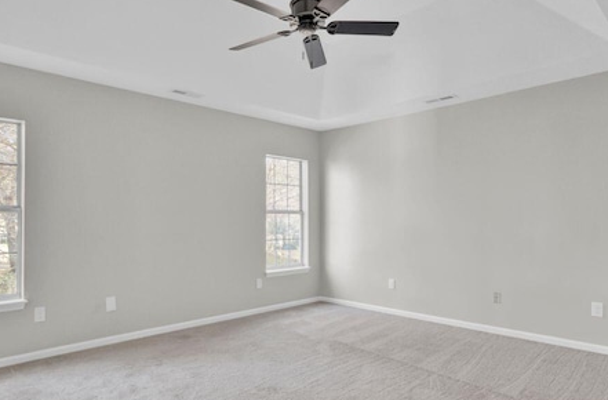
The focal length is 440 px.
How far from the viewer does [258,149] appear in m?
5.68

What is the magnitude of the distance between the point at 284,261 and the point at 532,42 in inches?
149

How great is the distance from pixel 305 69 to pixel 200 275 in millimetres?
2595

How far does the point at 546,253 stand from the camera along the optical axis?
444 centimetres

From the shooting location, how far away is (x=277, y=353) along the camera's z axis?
393 centimetres

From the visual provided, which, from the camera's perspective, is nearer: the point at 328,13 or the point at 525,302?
the point at 328,13

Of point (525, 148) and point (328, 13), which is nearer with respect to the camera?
point (328, 13)

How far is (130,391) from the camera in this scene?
305 cm

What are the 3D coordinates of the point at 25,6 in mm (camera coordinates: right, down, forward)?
(-2010, -1390, 3184)

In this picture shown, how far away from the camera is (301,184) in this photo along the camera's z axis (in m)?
6.38

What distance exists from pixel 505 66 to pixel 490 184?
1.25 metres

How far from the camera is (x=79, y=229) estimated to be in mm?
4035

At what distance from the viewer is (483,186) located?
4.91 metres

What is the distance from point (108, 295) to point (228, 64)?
2562 mm

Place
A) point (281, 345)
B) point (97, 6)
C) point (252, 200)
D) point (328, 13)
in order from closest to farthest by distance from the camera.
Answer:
point (328, 13)
point (97, 6)
point (281, 345)
point (252, 200)

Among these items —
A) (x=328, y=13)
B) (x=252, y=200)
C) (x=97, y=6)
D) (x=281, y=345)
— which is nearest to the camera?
(x=328, y=13)

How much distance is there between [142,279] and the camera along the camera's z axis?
4.47 metres

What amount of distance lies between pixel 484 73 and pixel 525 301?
2.28 metres

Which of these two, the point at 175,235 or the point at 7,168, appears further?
the point at 175,235

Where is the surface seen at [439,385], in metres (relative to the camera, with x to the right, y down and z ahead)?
(0.99, 1.37, 3.25)

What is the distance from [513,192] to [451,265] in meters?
1.03

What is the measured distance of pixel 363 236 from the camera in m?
5.95

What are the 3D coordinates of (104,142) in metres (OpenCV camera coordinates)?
(-1.94, -0.55, 4.24)
